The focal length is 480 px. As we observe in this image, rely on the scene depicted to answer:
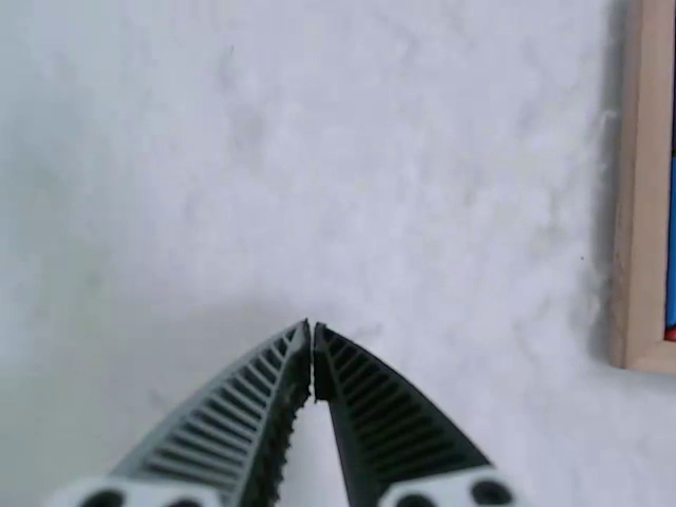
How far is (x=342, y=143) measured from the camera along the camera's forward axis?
6.02 inches

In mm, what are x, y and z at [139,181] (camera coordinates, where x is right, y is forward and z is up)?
(-64, 156, 24)

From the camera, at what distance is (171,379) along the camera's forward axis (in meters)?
0.144

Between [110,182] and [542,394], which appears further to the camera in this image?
[110,182]

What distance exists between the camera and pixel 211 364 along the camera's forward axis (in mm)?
144

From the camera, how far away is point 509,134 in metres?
0.150

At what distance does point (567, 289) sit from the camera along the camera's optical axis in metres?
0.140

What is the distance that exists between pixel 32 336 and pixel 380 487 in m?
0.124

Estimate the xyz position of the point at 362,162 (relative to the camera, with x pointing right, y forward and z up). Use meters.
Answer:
(0.008, 0.152, 0.029)

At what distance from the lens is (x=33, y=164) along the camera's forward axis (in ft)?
0.522

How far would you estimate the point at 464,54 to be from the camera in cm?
15.5

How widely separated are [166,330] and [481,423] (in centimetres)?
9.7

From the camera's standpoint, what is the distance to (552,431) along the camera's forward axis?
134 millimetres

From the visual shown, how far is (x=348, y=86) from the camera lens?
0.156 metres

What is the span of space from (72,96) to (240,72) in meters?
0.058

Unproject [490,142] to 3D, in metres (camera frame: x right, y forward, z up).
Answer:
(0.048, 0.150, 0.035)

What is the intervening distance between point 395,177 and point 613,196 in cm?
6.5

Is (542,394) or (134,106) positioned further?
(134,106)

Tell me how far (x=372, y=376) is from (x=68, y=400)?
100 mm

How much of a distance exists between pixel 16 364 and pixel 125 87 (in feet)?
0.315
